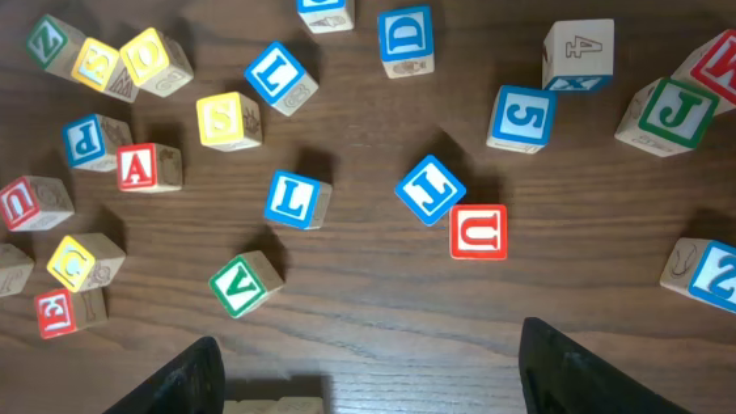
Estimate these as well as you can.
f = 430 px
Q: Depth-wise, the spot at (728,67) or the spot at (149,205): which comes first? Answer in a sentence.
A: The spot at (728,67) is nearer the lens.
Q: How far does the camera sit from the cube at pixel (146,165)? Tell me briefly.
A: 27.4 cm from the camera.
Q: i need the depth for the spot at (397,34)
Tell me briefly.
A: Close to 24.7 cm.
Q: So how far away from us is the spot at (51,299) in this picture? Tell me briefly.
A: Approximately 28.4 cm.
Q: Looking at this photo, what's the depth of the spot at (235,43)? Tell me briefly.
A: 29.8 cm, roughly.
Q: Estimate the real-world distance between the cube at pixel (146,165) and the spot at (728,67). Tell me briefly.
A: Best guess: 33.6 cm.
